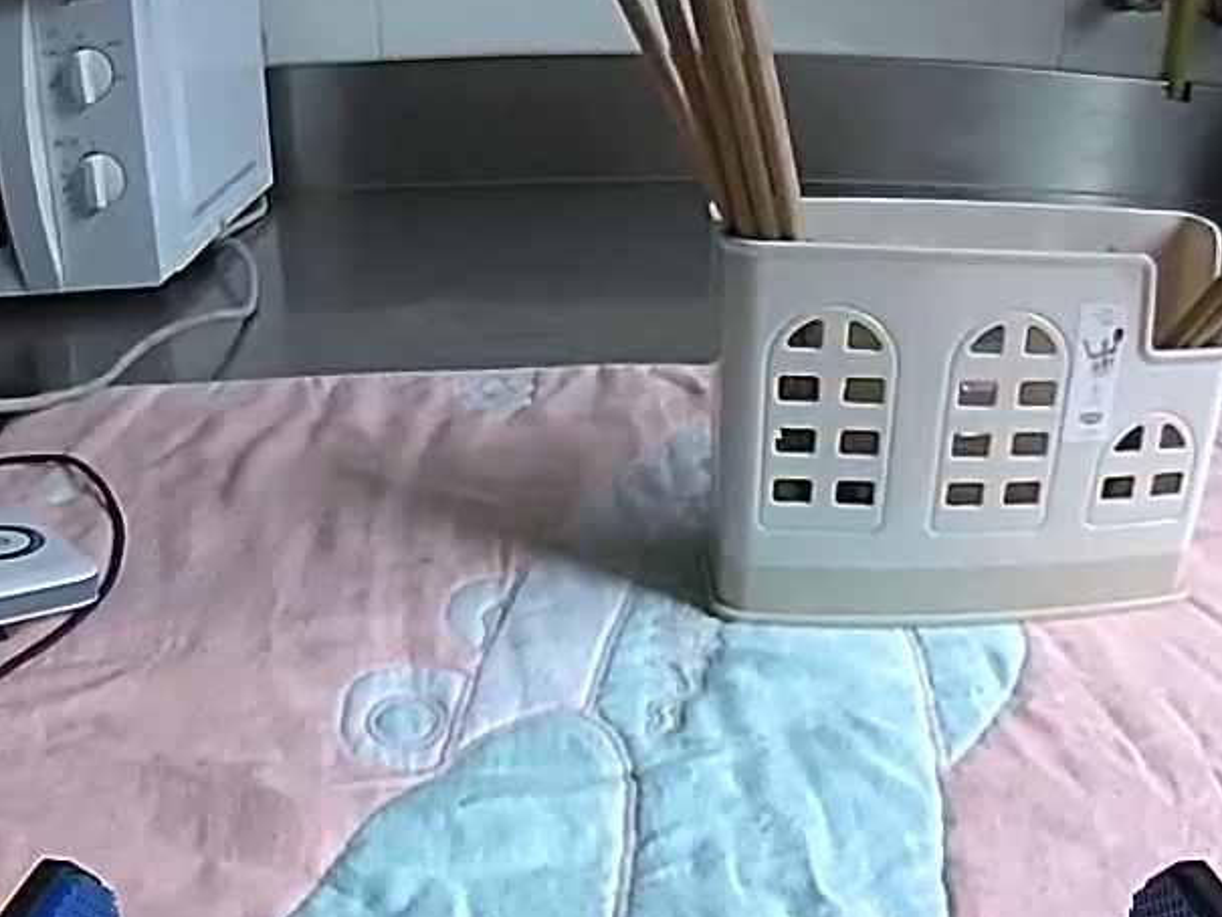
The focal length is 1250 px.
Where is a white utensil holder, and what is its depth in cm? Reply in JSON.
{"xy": [954, 423], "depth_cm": 42.1}
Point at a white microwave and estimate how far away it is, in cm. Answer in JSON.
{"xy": [23, 130], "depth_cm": 75.8}
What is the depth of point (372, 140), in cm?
113.3
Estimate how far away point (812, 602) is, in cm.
45.6
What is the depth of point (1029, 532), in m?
0.443
